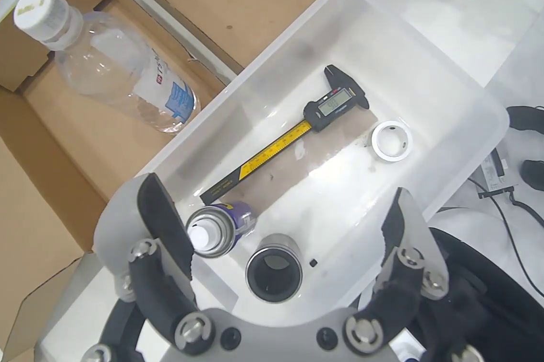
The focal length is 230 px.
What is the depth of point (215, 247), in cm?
17.5
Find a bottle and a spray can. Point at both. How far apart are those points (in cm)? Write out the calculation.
Bottle: pixel (102, 58), depth: about 16.1 cm
Spray can: pixel (216, 227), depth: about 17.8 cm
Gap in the image plane: about 15.0 cm
Depth gap = 17.8 - 16.1 = 1.7 cm
Distance = sqrt(gap in the image plane^2 + depth gap^2) = sqrt(15.0^2 + 1.7^2) = 15.1 cm
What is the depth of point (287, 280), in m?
0.204
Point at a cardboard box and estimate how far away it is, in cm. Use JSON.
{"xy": [55, 153], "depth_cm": 28.3}
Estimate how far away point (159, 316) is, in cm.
6.6
